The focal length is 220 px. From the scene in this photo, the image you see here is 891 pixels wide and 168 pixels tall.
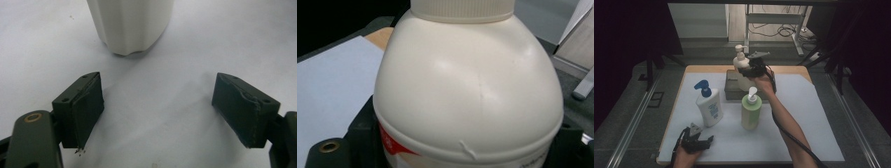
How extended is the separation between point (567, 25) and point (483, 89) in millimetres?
1558

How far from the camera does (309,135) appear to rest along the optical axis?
282 millimetres

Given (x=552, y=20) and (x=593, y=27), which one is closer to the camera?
(x=552, y=20)

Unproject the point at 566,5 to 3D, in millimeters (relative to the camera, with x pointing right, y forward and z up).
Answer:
(699, 1324, 454)

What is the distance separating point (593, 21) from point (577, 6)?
2.234 feet

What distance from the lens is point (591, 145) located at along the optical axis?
6.9 centimetres

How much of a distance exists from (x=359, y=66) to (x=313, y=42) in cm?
93.2

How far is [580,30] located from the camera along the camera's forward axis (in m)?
1.74

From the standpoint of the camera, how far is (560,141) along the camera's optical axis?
2.96 inches

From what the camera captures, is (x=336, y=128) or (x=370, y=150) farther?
(x=336, y=128)

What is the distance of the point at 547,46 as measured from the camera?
1526 mm

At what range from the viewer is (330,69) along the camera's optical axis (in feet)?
1.23

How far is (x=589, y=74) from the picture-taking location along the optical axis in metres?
1.33

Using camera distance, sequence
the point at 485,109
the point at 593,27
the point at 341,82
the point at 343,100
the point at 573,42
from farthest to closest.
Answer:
the point at 593,27 > the point at 573,42 > the point at 341,82 > the point at 343,100 > the point at 485,109

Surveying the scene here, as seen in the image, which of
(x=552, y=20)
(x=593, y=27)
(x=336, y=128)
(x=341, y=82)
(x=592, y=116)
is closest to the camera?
(x=336, y=128)

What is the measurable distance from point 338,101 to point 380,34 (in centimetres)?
19.6

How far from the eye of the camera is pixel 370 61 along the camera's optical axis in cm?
39.6

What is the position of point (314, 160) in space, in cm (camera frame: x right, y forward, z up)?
(-3.8, 6.0, -2.2)

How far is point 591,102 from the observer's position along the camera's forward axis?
1.22m

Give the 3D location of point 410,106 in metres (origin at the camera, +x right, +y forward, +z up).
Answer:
(-0.010, 0.059, -0.006)

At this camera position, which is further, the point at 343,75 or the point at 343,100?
the point at 343,75

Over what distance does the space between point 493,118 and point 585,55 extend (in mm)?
1744

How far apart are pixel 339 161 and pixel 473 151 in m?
0.04
